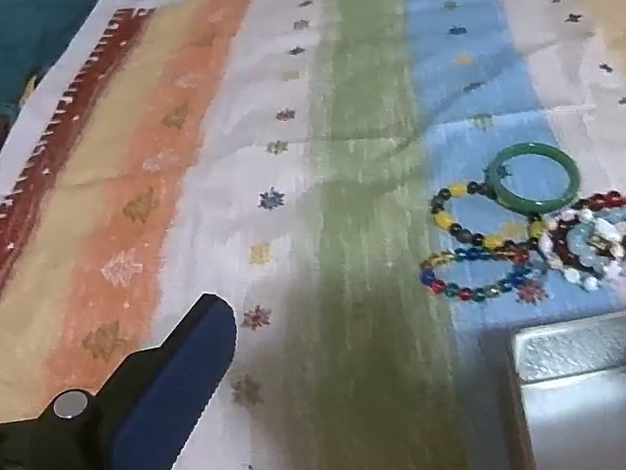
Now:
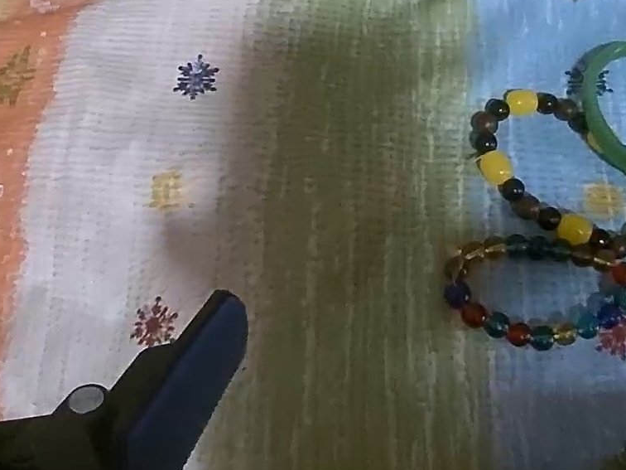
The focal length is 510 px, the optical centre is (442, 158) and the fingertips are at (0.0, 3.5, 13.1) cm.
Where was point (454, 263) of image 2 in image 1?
[424, 264]
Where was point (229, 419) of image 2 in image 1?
[301, 351]
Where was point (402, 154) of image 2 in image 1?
[392, 222]
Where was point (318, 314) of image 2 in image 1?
[352, 299]
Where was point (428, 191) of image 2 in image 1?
[409, 237]
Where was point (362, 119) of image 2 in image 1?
[368, 207]
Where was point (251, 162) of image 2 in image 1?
[309, 233]
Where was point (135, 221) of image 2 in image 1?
[240, 271]
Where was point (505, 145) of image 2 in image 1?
[450, 209]
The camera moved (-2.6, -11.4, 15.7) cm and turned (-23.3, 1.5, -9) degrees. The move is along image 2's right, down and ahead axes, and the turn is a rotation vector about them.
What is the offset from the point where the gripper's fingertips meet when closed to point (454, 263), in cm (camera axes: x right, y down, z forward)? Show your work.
Same point in image 1: (424, 264)
Lens distortion: small
Without the rotation = (424, 264) rotated by (23.3, -1.5, 9) degrees = (411, 49)
Parallax in y = 49 - 263 = -214 px
Pixels from centre = 49 - 158 = -109 px
Depth = (focal length × move down - pixels from centre × move ahead) / parallax = (510 × (-11.4) - (-109) × 15.7) / (-214) = (-5814 - (-1711.3)) / (-214) = -4102.7 / (-214) = 19.2 cm
Right of the camera = (x - centre x) × depth / focal length = (454 - 442) × 19.2 / 510 = 0.5 cm
Down from the camera = (y - centre y) × depth / focal length = (263 - 158) × 19.2 / 510 = 4.0 cm
From the fingertips = (right, down, depth) - fingertips = (0.5, 4.0, 19.2) - (0.0, 3.5, 13.1) = (0.5, 0.5, 6.1) cm
Between the fingers? no
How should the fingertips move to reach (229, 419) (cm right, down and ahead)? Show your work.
Same point in image 1: (301, 351)
Lens distortion: significant, but it mostly cancels in the depth
Without the rotation = (301, 351) rotated by (23.3, -1.5, 9) degrees = (284, 113)
Parallax in y = 113 - 419 = -306 px
Pixels from centre = 113 - 158 = -45 px
Depth = (focal length × move down - pixels from centre × move ahead) / parallax = (510 × (-11.4) - (-45) × 15.7) / (-306) = (-5814 - (-706.5)) / (-306) = -5107.5 / (-306) = 16.7 cm
Right of the camera ≈ -8.3 cm
Down from the camera ≈ 10.1 cm
From the fingertips = (right, down, depth) - fingertips = (-8.3, 10.1, 16.7) - (0.0, 3.5, 13.1) = (-8.3, 6.6, 3.6) cm
Between the fingers? no
